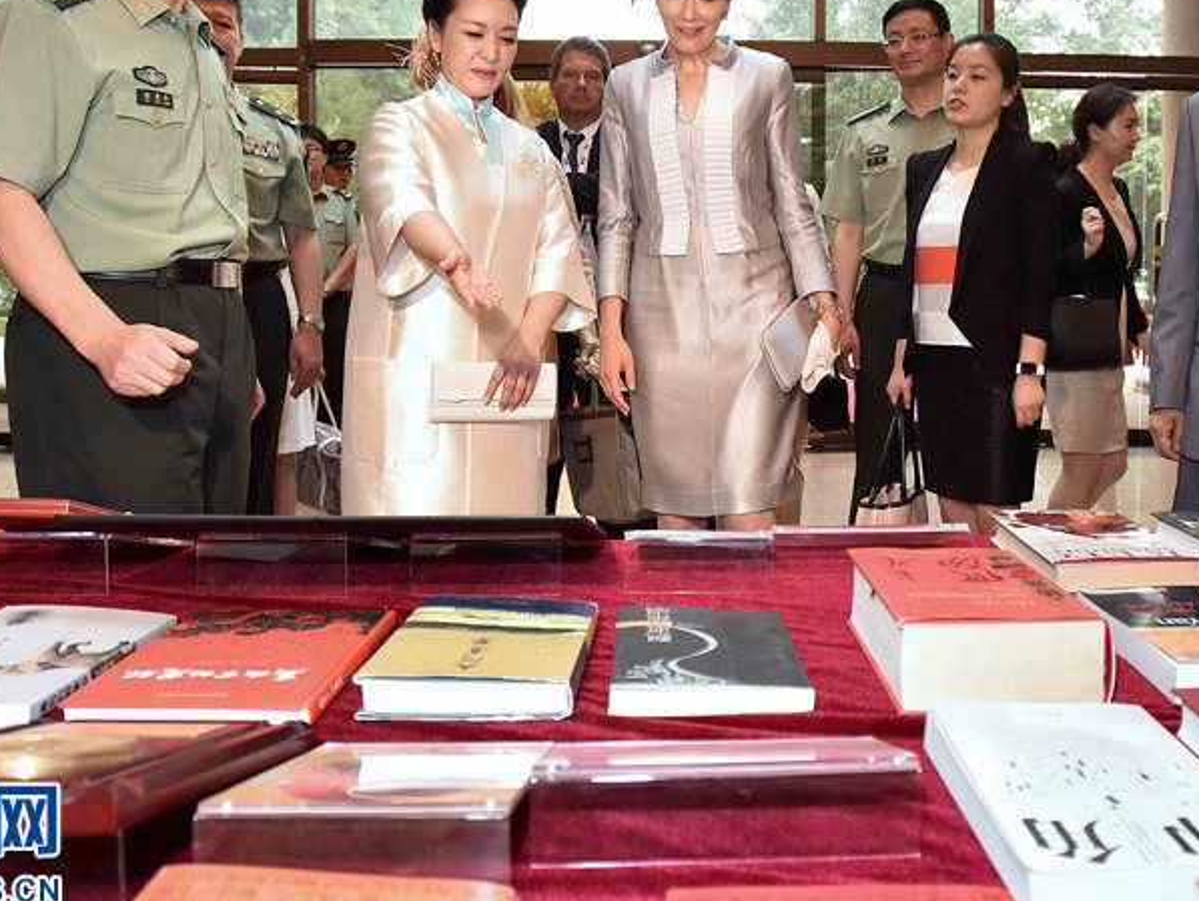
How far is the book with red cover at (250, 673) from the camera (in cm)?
89.2
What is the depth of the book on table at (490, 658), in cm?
89.6
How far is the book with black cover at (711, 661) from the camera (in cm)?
91.6
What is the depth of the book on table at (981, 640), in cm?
88.8
